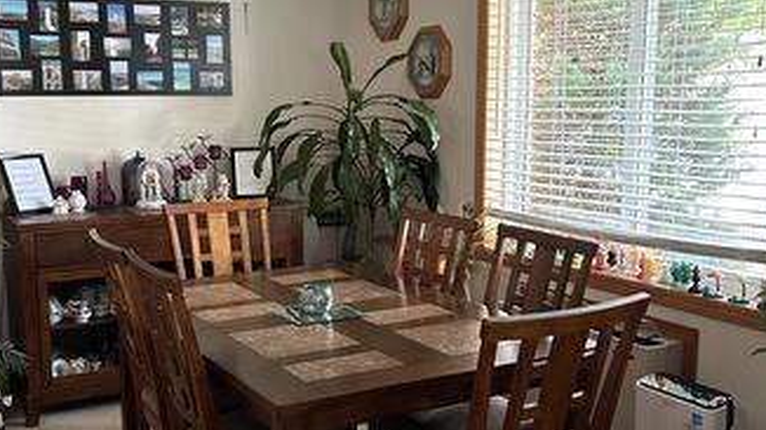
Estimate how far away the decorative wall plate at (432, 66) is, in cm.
428.9
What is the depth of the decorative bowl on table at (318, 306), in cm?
271.8
